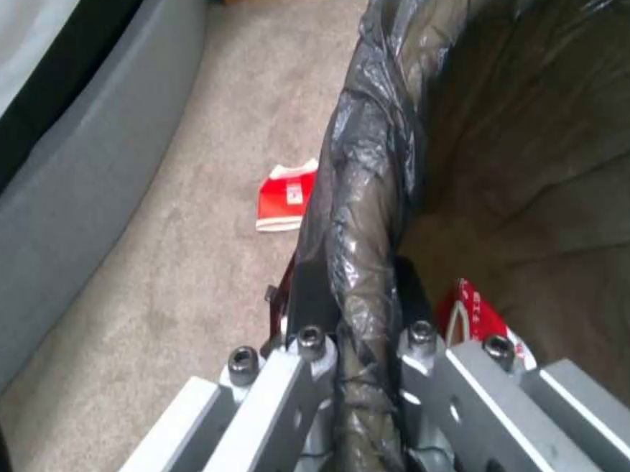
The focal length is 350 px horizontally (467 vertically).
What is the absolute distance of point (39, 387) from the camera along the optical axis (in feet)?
1.90

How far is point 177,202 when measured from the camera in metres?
0.73

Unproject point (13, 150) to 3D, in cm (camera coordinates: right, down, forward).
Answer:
(-41.3, -8.8, 47.8)

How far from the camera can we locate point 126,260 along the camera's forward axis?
0.68m

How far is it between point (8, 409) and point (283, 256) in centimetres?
47.9

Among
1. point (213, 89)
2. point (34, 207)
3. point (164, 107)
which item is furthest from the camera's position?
point (213, 89)

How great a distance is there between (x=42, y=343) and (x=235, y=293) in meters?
0.35

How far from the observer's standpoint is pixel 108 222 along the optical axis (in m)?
0.66

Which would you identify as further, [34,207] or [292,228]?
[292,228]

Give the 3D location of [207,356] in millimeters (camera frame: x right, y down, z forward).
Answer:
(-172, 145, 560)

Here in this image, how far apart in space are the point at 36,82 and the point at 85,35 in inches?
4.44

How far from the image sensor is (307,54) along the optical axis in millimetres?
909

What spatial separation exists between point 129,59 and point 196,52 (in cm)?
26.9

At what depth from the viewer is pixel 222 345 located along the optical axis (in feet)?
1.85

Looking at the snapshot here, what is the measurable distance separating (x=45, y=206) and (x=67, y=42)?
193 mm

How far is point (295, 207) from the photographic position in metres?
0.64

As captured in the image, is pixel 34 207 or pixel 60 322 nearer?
pixel 34 207

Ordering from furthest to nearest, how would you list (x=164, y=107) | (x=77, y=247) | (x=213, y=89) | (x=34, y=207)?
(x=213, y=89), (x=164, y=107), (x=77, y=247), (x=34, y=207)

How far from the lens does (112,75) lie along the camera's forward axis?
608 mm

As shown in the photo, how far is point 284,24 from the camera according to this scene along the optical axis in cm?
99.3

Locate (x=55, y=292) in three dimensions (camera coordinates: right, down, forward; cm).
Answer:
(-44.0, 7.1, 59.0)

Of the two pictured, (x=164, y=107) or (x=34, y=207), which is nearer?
(x=34, y=207)

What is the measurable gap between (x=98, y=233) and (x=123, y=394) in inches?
9.07
